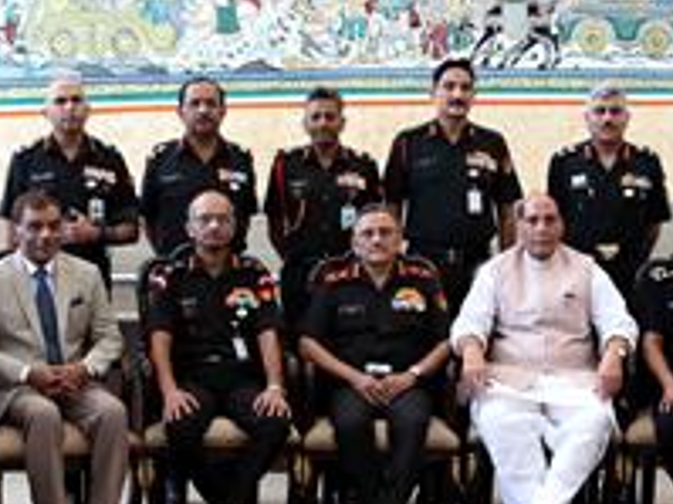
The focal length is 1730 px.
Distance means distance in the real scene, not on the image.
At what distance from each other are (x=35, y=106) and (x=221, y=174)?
6.30 ft

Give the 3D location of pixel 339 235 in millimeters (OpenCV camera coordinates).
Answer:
(15, -63, 6576)

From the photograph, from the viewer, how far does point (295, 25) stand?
8.12 m

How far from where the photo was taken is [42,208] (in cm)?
567

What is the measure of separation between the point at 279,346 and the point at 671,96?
316cm

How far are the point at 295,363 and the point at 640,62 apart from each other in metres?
3.01

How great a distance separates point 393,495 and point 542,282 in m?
0.96

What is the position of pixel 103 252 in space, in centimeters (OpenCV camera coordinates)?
(-88, 0, 656)

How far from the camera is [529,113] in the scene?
8.24 meters

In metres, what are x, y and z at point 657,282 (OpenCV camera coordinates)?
(1.13, 0.11, 6.05)

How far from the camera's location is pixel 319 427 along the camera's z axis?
580cm

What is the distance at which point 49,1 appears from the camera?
26.5 feet

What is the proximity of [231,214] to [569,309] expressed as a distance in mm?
1216

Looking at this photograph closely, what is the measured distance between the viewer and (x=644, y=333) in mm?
6005

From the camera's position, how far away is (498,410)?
5722mm

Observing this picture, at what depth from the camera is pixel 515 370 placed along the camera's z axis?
234 inches

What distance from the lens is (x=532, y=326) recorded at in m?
5.99

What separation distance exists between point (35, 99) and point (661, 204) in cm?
318
